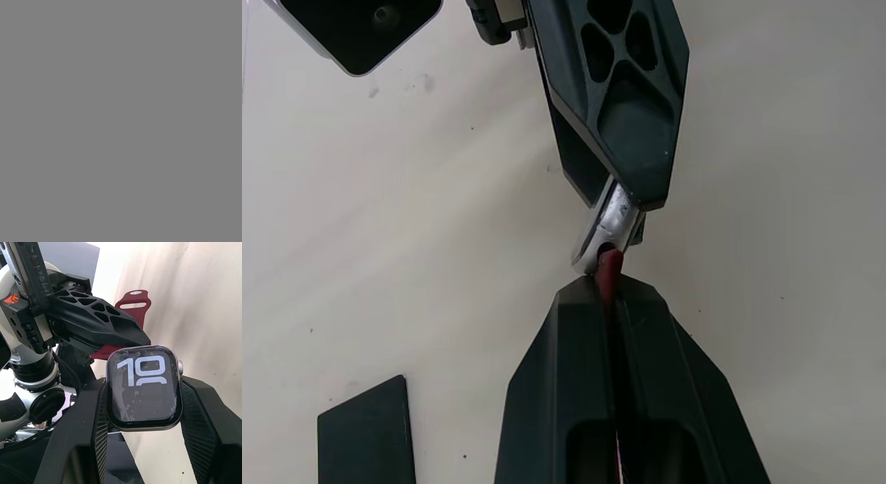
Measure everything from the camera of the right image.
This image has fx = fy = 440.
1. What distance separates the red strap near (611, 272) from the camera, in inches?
around 3in
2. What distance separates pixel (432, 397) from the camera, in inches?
around 8in
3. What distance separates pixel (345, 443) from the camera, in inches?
around 8in
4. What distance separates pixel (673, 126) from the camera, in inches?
around 3in
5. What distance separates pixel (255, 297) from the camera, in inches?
around 12in
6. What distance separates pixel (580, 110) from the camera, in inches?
around 3in
